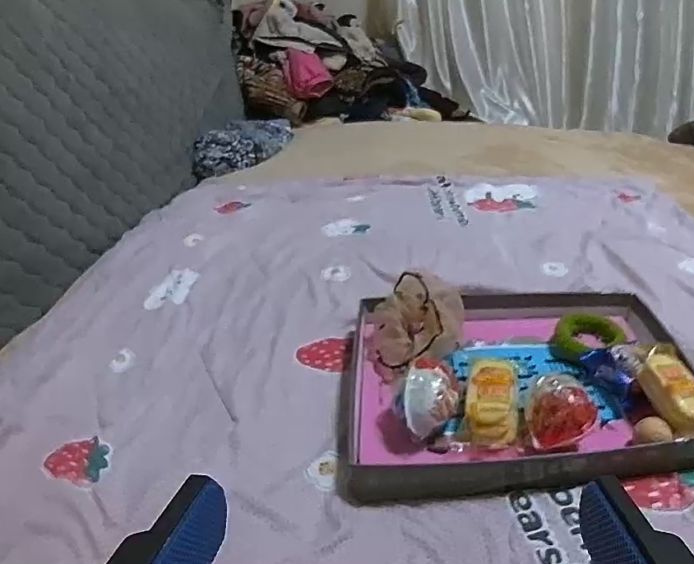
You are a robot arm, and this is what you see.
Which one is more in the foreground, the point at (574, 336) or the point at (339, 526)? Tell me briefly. It looks like the point at (339, 526) is nearer.
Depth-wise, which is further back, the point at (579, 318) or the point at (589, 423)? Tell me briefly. That would be the point at (579, 318).
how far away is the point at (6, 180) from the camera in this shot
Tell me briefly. Depth: 61.9 centimeters.
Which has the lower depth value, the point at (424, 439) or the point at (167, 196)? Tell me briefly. Should be the point at (424, 439).
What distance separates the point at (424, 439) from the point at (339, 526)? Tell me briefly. Roughly 10.4 centimeters.
